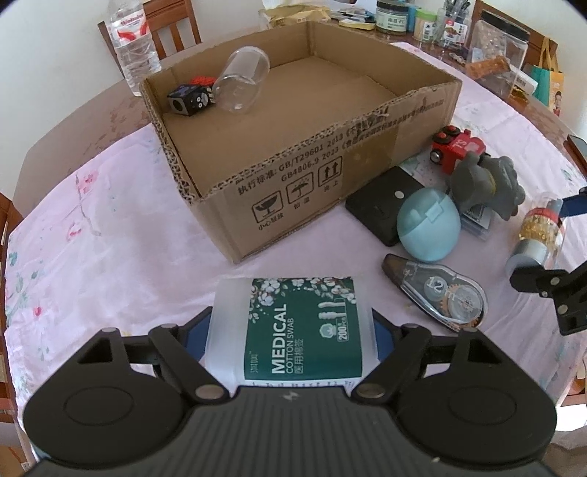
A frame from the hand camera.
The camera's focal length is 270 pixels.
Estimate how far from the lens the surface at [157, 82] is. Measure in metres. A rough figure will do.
around 0.26 meters
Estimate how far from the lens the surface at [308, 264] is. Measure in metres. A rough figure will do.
around 0.19 meters
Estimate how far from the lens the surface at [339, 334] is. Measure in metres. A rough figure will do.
around 0.12 meters
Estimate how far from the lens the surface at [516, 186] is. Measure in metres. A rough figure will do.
around 0.16 meters
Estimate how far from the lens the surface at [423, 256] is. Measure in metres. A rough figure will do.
around 0.17 meters
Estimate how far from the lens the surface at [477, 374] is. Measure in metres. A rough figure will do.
around 0.06 meters
